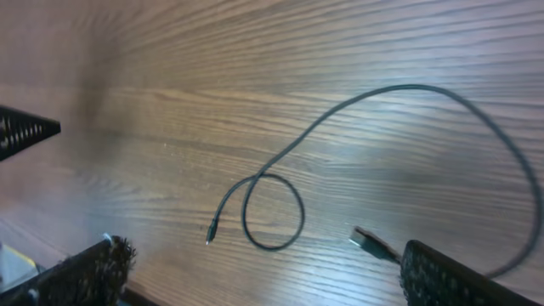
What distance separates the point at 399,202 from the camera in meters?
0.280

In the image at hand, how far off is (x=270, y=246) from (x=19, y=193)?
0.695 m

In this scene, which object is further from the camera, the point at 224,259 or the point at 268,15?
the point at 224,259

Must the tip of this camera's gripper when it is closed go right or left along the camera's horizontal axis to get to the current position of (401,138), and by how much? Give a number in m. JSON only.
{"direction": "right", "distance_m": 0.131}

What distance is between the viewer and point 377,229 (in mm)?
292

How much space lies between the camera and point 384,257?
0.290 meters

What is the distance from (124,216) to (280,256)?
1.011 ft

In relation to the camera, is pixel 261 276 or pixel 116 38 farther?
pixel 116 38

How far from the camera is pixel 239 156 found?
0.363 m

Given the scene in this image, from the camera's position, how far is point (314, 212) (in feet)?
1.062

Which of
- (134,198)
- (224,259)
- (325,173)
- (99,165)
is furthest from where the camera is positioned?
(99,165)

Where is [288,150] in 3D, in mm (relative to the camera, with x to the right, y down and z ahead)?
(23, -1, 330)

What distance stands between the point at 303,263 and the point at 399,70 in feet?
0.797

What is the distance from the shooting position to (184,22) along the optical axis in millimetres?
380

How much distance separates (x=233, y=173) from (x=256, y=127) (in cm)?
7.3

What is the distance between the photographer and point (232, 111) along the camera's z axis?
36.0 cm

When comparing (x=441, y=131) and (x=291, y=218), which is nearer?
(x=441, y=131)

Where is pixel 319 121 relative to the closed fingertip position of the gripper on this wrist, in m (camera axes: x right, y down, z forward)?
(0.056, -0.069, 0.214)

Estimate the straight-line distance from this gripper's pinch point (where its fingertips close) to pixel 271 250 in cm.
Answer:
27.7

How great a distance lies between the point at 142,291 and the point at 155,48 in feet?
1.381

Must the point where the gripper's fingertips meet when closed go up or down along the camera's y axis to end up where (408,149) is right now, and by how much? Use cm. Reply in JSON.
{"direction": "up", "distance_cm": 3.7}

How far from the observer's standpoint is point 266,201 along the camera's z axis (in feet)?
1.156

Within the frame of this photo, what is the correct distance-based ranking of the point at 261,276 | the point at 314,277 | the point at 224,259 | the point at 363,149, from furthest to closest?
the point at 224,259
the point at 261,276
the point at 314,277
the point at 363,149

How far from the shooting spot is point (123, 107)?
1.505ft

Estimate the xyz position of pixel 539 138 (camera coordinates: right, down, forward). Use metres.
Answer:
(0.222, -0.010, 0.225)

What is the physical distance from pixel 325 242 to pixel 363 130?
13.6 centimetres

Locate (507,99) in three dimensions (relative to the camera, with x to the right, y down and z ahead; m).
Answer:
(0.202, -0.044, 0.231)
